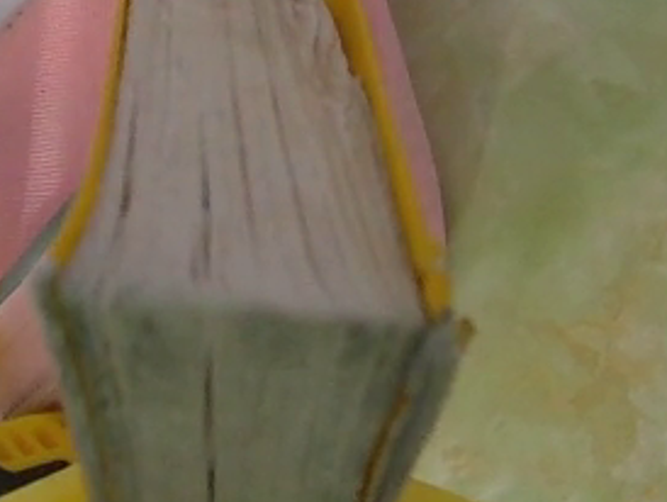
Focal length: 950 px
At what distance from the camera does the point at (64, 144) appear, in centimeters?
Around 33.9 cm.
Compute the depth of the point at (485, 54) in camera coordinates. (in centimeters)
32.8 cm, roughly.
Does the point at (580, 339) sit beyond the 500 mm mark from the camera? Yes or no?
no
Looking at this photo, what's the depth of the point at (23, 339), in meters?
The point at (23, 339) sits about 0.326 m away.
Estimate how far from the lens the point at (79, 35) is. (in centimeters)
It's roughly 34.2 cm from the lens.
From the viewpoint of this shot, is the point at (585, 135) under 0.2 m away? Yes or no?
no
